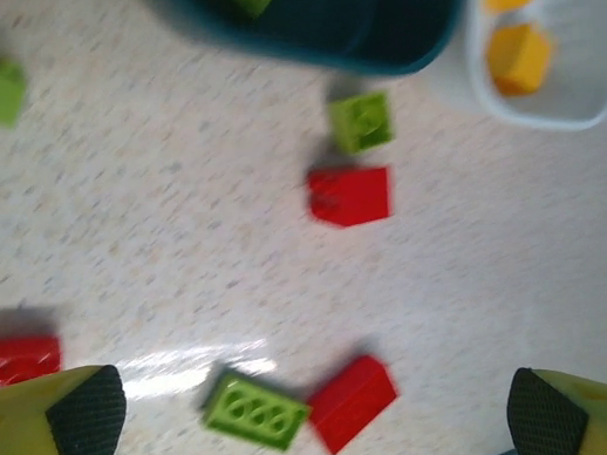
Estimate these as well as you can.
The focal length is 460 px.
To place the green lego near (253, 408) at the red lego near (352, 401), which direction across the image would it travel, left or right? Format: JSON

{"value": "right"}

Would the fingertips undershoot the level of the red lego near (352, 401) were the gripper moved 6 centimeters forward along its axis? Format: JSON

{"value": true}

